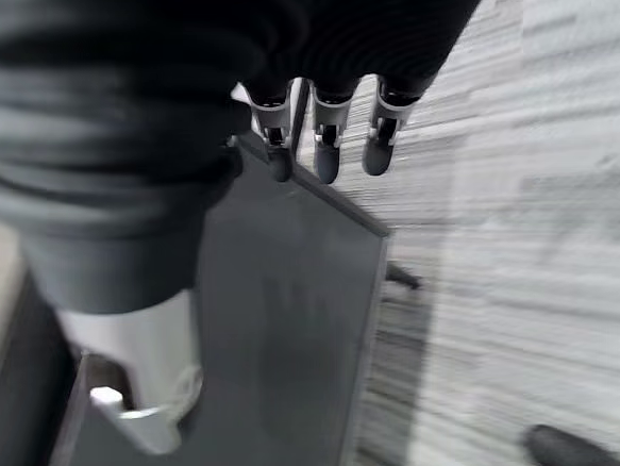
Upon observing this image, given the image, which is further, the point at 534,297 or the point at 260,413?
the point at 534,297

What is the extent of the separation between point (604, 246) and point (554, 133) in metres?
0.221

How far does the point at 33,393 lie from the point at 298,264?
0.217 meters

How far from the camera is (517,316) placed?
556 millimetres

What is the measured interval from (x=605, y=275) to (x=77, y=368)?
2.179ft

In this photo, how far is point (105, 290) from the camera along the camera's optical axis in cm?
7.0

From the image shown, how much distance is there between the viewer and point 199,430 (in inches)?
9.67

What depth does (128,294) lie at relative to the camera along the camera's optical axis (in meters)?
0.073

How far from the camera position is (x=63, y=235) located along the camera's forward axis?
0.063 metres

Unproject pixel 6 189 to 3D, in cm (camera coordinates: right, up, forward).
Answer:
(-5.5, 0.8, 6.0)

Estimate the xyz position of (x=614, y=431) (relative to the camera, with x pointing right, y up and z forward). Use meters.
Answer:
(0.424, -0.276, 0.448)

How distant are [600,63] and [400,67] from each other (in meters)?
0.751

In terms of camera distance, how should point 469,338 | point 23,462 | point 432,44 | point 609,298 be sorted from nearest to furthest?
point 432,44
point 23,462
point 609,298
point 469,338

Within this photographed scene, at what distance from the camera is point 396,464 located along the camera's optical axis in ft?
1.963

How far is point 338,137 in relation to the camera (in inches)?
6.53

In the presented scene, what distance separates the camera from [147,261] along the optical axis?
72 millimetres

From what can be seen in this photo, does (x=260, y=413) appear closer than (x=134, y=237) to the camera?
No

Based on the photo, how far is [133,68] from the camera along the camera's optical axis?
53 millimetres

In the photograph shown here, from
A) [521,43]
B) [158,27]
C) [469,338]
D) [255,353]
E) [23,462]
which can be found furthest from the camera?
[521,43]

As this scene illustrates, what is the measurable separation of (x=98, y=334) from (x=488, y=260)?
0.653 metres

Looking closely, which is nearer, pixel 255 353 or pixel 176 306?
pixel 176 306

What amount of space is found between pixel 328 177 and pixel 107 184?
0.128 metres

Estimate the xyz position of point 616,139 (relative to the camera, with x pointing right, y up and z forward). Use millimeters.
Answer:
(495, 150, 558)
